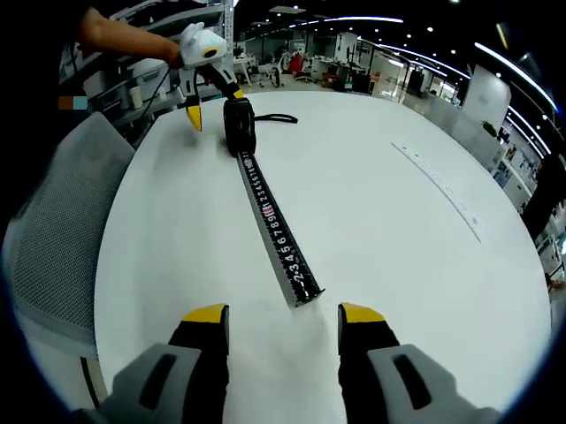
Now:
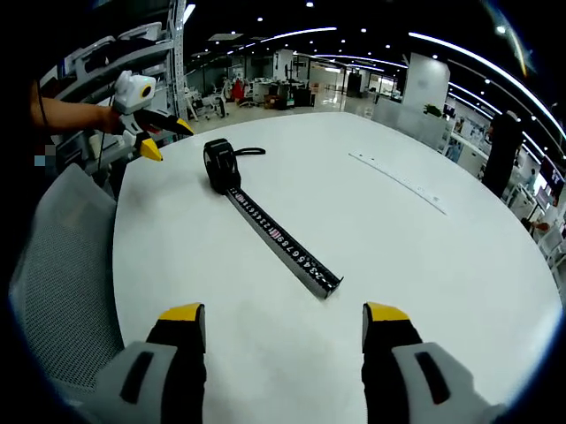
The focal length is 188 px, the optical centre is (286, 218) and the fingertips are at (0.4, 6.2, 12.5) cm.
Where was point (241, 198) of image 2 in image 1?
[250, 163]
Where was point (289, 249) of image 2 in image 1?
[276, 233]
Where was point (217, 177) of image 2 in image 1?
[232, 137]
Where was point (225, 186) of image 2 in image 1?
[238, 149]
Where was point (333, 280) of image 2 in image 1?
[313, 287]
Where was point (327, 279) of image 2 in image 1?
[306, 284]
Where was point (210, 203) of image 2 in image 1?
[218, 164]
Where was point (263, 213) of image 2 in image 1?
[265, 184]
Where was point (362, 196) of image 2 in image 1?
[392, 193]
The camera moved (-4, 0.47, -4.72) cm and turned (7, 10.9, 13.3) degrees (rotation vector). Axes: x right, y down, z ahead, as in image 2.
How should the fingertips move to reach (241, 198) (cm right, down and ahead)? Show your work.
Match in image 1: (250, 163)
Lens distortion: small
Corrected for the turn = (250, 163) rotated by (-7, -10.9, -13.3) degrees = (203, 199)
Shift in x = 203 - 241 = -38 px
Pixels from centre = 203 - 286 = -83 px
Depth = (focal length * move right - pixels from centre * move ahead) / shift = (188 * (-4) - (-83) * (-4.72)) / (-38) = (-752 - 391.76) / (-38) = -1143.76 / (-38) = 30.1 cm
Right of the camera: about -7.3 cm
Down from the camera: about -3.3 cm
Offset = (right, down, depth) - fingertips = (-7.3, -3.3, 30.1) - (0.4, 6.2, 12.5) = (-7.7, -9.5, 17.6) cm
Is that point where the fingertips would close? no
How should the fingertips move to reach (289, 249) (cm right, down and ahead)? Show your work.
Match in image 1: (276, 233)
Lens distortion: small
Corrected for the turn = (276, 233) rotated by (-7, -10.9, -13.3) degrees = (246, 263)
Shift in x = 246 - 289 = -43 px
Pixels from centre = 246 - 286 = -40 px
Depth = (focal length * move right - pixels from centre * move ahead) / shift = (188 * (-4) - (-40) * (-4.72)) / (-43) = (-752 - 188.8) / (-43) = -940.8 / (-43) = 21.9 cm
Right of the camera = (x - centre x) * depth / focal length = (289 - 286) * 21.9 / 188 = 0.3 cm
Down from the camera = (y - centre y) * depth / focal length = (249 - 218) * 21.9 / 188 = 3.6 cm
Offset = (right, down, depth) - fingertips = (0.3, 3.6, 21.9) - (0.4, 6.2, 12.5) = (-0.1, -2.6, 9.4) cm
Is that point where the fingertips would close? no
